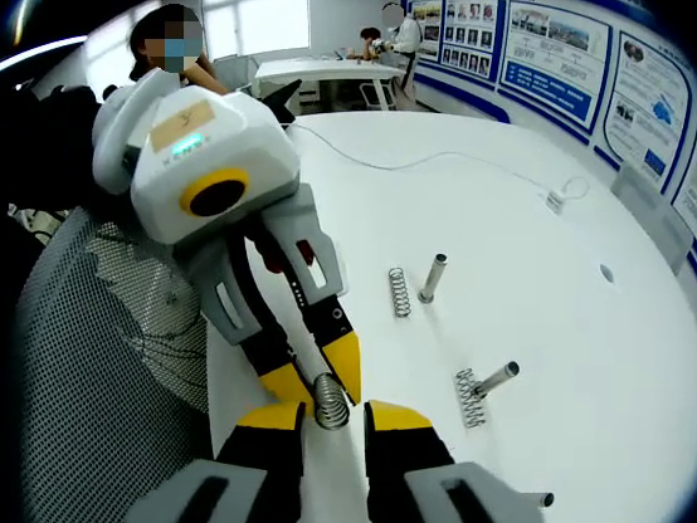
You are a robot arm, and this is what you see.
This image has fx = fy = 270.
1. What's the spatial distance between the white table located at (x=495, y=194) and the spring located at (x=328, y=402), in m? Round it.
About 0.45 metres
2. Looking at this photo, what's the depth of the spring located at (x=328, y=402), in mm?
About 113 millimetres
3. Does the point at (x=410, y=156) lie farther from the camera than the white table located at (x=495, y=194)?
Yes
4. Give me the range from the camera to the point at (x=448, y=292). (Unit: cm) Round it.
About 27 centimetres
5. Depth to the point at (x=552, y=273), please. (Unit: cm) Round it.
About 29 centimetres
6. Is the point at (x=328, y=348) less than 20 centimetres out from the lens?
Yes
